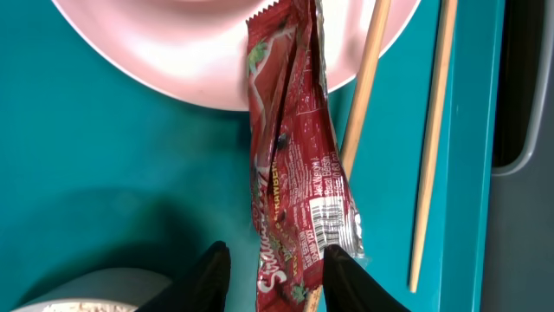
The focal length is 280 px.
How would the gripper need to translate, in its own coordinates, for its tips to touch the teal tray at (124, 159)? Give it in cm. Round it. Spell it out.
Eight centimetres left, one centimetre up, six centimetres forward.
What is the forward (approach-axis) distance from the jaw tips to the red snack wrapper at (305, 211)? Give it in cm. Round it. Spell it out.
Three centimetres.
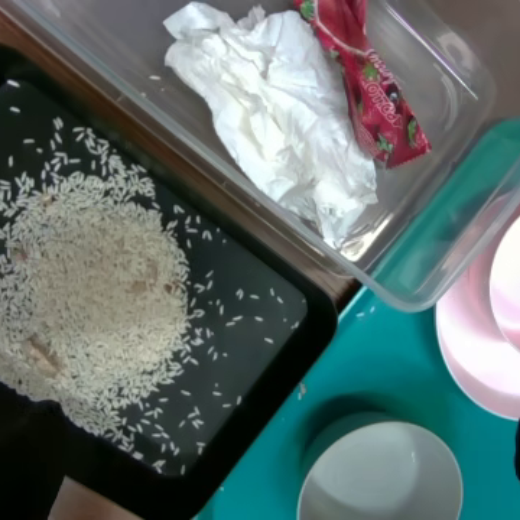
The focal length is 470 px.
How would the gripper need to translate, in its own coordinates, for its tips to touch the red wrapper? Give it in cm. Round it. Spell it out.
Six centimetres right, two centimetres up, twenty-two centimetres forward.
